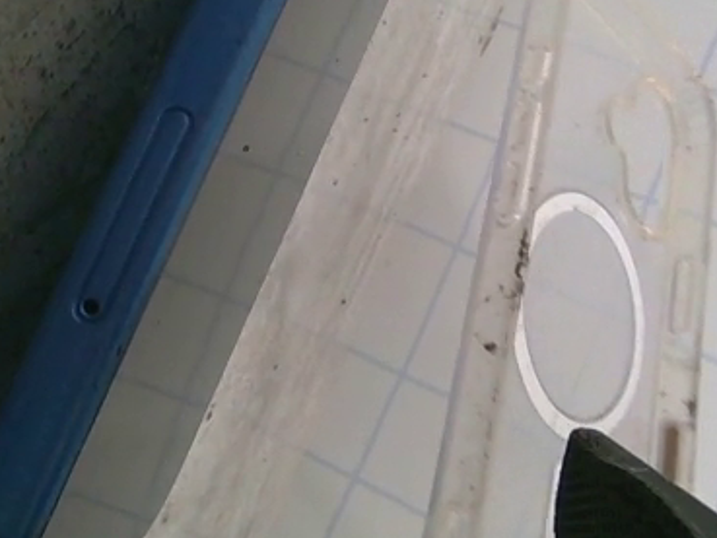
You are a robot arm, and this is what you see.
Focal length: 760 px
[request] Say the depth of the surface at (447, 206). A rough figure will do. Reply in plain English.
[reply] Looks like 451 millimetres.
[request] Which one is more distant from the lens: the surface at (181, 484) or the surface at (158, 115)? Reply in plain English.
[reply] It's the surface at (181, 484).
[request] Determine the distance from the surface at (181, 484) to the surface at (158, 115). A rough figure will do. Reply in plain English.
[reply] Looks like 126 millimetres.
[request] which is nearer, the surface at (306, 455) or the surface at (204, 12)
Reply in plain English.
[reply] That would be the surface at (204, 12).
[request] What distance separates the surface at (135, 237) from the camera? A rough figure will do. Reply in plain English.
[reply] Around 77 millimetres.
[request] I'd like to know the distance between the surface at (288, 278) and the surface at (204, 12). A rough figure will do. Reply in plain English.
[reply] Around 121 millimetres.
